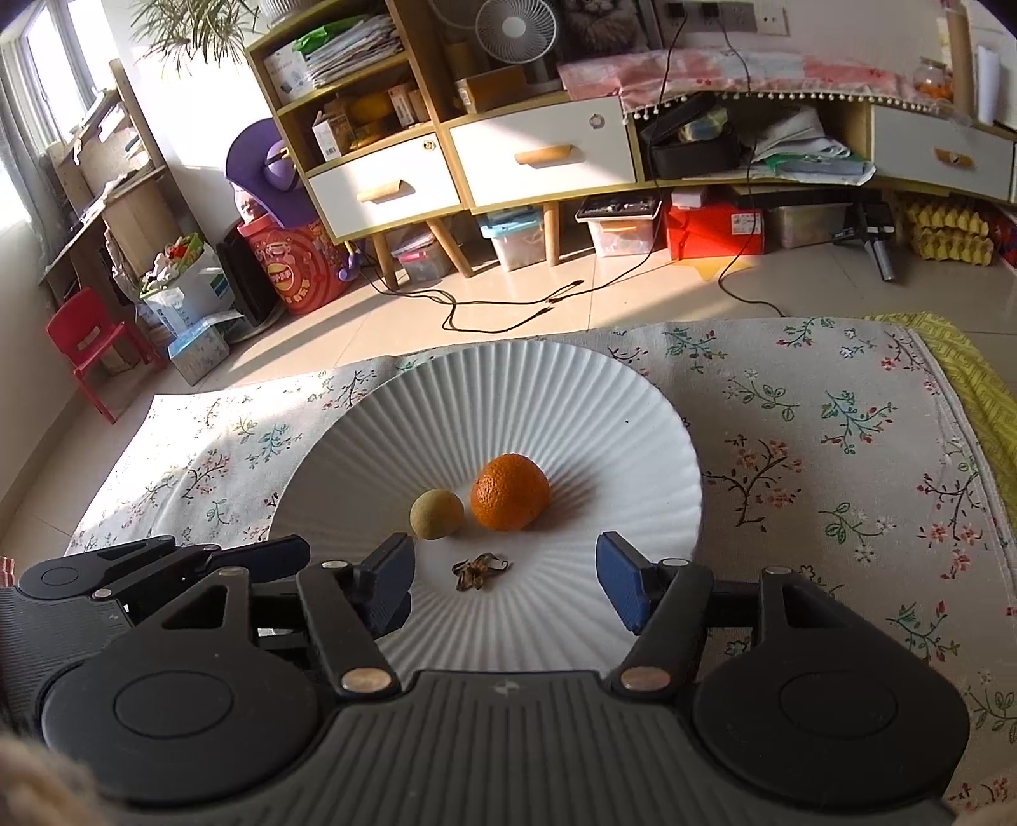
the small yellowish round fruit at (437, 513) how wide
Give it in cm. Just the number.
2.7
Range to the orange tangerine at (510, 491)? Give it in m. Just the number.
0.212
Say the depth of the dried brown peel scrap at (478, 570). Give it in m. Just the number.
0.216
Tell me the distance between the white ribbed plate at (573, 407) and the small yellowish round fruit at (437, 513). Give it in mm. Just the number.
87
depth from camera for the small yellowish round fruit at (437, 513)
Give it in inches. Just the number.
8.8
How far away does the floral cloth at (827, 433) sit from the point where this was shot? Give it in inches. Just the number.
8.2
